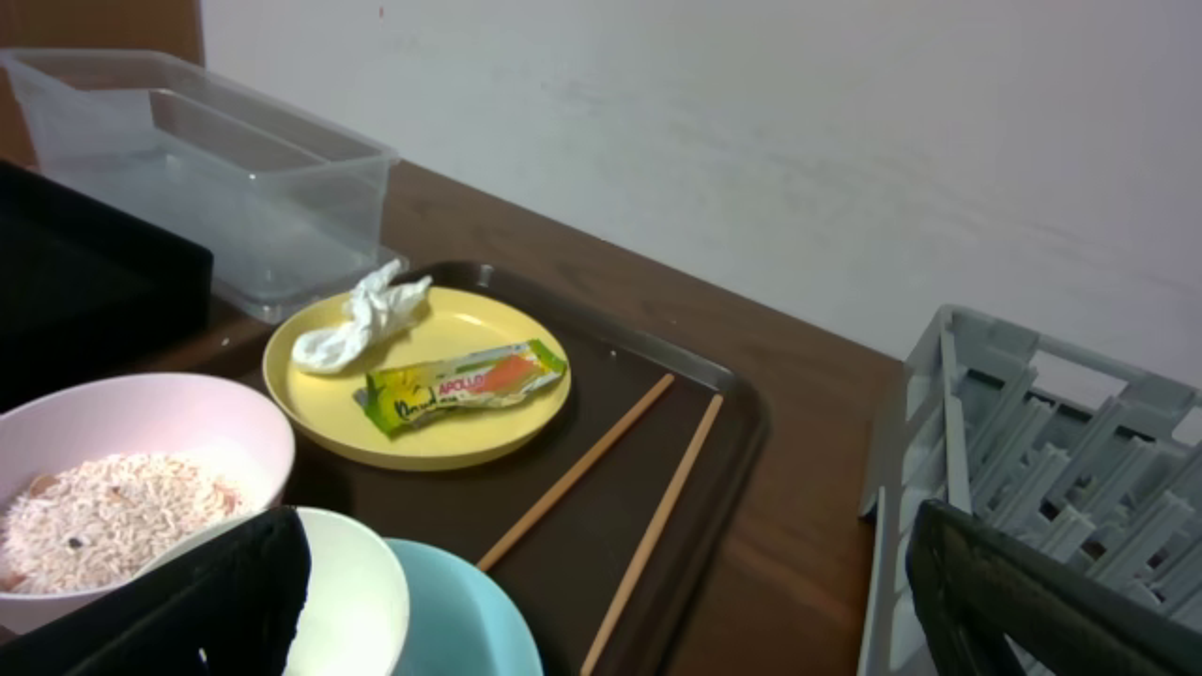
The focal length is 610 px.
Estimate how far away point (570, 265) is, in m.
0.598
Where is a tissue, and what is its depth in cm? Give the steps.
Location: (378, 308)
Edges: (345, 302), (381, 341)
Size in pixels = √((381 - 345)² + (341 - 302)²) = 53 px
Physical size ≈ 3.4 cm
Depth = focal length × physical size / size in pixels = 610 × 3.4 / 53 = 39.1 cm
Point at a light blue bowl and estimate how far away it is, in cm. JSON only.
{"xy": [470, 631], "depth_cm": 22.0}
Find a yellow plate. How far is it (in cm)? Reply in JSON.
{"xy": [470, 325], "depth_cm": 45.2}
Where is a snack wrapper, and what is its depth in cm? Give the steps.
Location: (485, 378)
Edges: (364, 408), (560, 359)
Size in pixels = √((560 - 364)² + (408 - 359)²) = 202 px
Physical size ≈ 13.0 cm
Depth = focal length × physical size / size in pixels = 610 × 13.0 / 202 = 39.3 cm
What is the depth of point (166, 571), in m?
0.072
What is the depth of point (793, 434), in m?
0.433
